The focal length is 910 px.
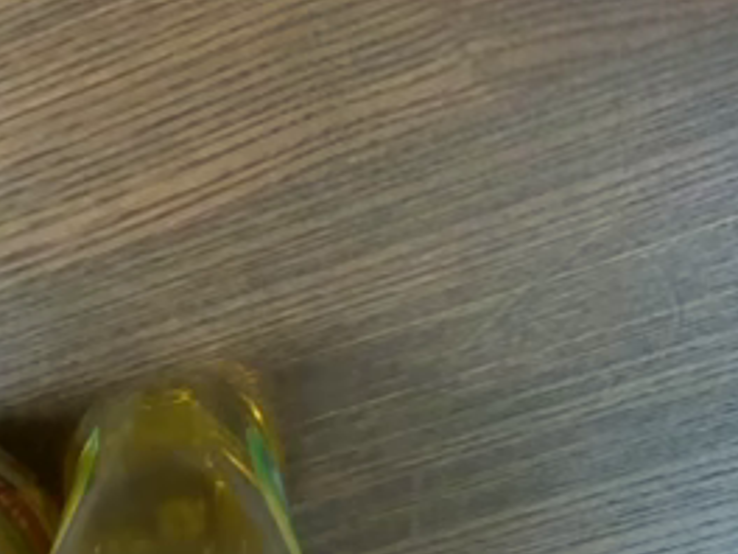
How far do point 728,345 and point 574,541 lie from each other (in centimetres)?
5.6

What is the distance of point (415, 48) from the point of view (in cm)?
21.3

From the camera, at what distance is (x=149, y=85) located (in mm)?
202

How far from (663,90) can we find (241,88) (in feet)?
0.310

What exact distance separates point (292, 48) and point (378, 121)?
2.5cm

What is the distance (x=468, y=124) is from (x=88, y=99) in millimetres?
86

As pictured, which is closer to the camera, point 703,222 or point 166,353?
point 166,353

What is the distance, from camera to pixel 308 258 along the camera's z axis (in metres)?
0.208

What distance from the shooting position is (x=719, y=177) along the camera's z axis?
0.739 feet

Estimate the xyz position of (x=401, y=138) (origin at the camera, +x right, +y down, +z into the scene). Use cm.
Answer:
(0.6, -3.1, 21.2)

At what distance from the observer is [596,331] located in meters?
0.219

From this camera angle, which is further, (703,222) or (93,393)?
(703,222)

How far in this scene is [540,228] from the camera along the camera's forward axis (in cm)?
21.8

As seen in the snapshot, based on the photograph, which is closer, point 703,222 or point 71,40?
point 71,40

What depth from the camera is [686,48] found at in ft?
0.736

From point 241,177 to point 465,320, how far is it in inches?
2.36

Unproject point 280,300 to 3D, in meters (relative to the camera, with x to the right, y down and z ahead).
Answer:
(-0.020, 0.005, 0.206)

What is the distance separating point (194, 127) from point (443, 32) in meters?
0.060

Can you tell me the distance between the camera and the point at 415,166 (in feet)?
0.697

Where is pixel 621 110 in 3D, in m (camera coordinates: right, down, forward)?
(0.055, -0.037, 0.221)

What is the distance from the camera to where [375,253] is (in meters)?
0.210
